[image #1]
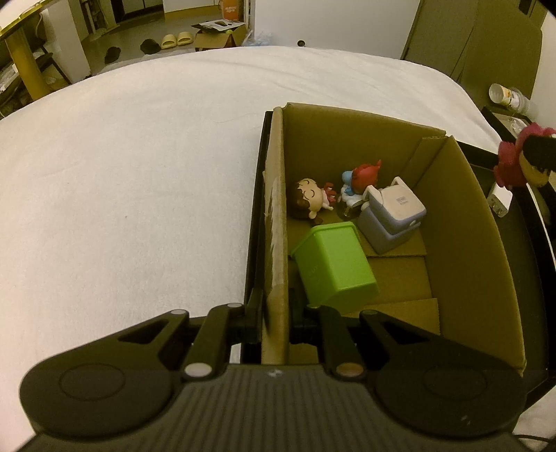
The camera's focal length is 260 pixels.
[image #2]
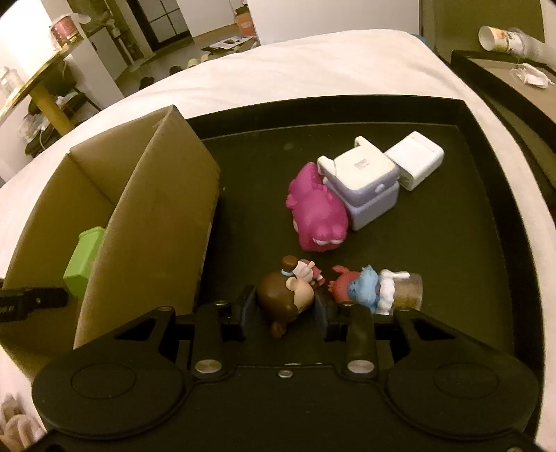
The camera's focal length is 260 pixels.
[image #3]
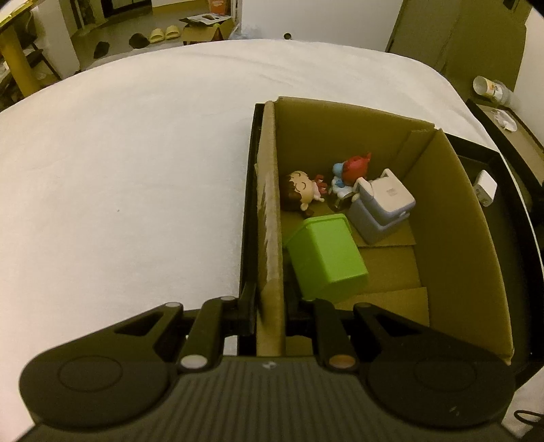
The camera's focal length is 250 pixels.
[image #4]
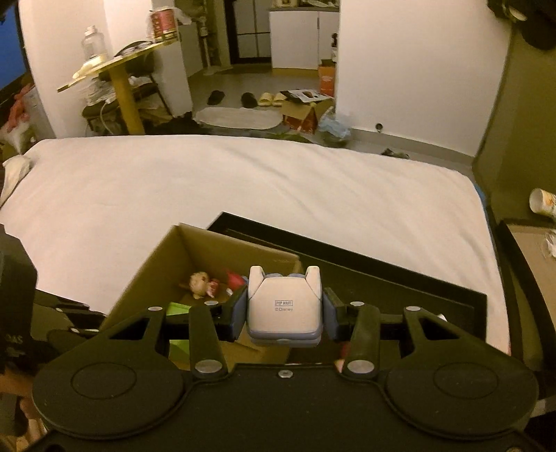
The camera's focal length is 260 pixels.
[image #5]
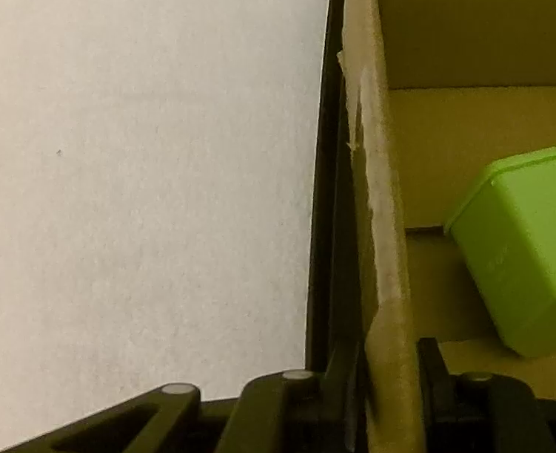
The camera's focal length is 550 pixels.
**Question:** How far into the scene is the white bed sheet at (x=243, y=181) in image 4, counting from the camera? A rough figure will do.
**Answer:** 19 inches or so.

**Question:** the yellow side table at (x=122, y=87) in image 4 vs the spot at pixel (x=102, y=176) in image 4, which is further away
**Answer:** The yellow side table at (x=122, y=87) in image 4, I'd say.

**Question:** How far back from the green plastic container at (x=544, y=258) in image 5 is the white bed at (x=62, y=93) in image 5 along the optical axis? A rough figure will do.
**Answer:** About 5 inches.

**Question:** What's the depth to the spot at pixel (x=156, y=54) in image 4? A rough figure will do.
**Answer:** 49 inches.

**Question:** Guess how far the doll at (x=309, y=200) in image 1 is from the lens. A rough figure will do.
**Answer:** The doll at (x=309, y=200) in image 1 sits about 8 inches away.

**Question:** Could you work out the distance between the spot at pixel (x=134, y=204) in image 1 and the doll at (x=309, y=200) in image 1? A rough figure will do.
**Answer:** Roughly 7 inches.

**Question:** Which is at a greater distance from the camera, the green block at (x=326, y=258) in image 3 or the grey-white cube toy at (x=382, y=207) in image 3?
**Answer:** The grey-white cube toy is deeper.

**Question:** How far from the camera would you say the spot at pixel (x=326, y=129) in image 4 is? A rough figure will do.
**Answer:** 51 inches, roughly.

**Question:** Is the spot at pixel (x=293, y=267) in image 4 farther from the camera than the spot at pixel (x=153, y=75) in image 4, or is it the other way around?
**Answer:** The spot at pixel (x=153, y=75) in image 4 is the more distant one.

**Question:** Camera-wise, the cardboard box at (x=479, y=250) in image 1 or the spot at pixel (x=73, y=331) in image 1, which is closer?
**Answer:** The cardboard box at (x=479, y=250) in image 1, by the look of it.

